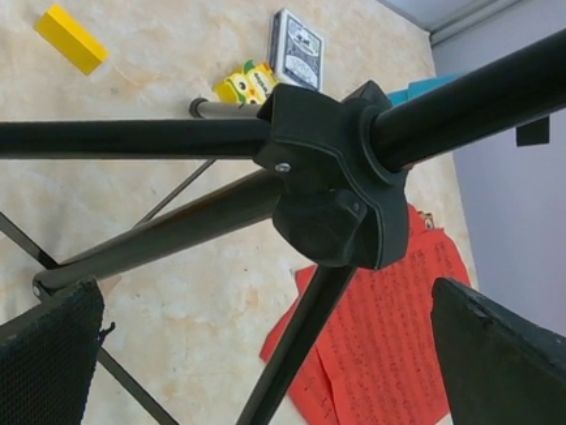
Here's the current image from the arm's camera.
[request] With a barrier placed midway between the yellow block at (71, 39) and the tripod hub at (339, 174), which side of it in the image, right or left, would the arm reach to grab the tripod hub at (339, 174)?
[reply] Right
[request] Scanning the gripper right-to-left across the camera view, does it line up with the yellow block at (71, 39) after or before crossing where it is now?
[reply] After
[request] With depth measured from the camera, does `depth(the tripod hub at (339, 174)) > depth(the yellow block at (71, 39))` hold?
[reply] No
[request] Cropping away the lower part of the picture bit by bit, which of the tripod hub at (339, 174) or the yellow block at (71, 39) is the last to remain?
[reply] The yellow block
